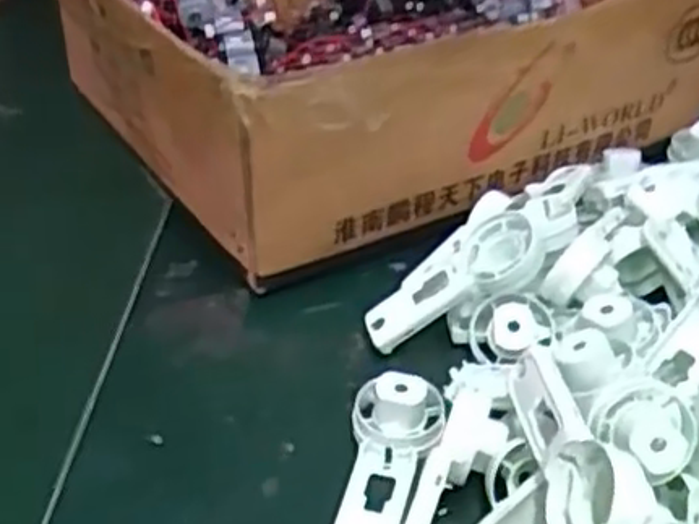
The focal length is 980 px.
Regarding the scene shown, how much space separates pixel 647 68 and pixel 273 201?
25.9cm

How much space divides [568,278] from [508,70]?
12.9cm

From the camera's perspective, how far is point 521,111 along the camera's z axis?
548 millimetres

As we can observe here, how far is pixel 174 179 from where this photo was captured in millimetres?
583

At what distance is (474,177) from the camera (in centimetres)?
55.6

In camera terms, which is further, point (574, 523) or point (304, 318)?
point (304, 318)

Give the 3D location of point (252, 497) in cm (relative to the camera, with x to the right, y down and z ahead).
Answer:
(-4.0, 9.7, 40.9)

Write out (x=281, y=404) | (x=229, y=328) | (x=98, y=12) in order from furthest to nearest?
1. (x=98, y=12)
2. (x=229, y=328)
3. (x=281, y=404)

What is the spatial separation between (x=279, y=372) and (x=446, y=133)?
6.19 inches

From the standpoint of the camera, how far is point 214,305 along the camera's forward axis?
51.6 centimetres

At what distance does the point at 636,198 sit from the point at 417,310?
144 millimetres

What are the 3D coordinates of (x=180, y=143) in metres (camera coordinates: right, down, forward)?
(-0.095, -0.067, 0.553)

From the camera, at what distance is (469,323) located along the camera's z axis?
0.479 m

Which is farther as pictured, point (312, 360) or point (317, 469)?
point (312, 360)

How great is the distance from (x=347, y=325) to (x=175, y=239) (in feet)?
0.414

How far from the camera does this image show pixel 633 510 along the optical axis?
0.331 m

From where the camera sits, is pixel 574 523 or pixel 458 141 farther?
pixel 458 141

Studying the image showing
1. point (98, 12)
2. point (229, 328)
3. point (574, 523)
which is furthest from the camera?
point (98, 12)

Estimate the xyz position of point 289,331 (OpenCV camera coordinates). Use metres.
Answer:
(-0.030, 0.035, 0.498)

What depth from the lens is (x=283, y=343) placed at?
0.491m

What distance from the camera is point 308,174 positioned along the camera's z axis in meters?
0.488

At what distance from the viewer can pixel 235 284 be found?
0.525 meters

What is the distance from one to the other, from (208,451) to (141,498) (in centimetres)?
3.5
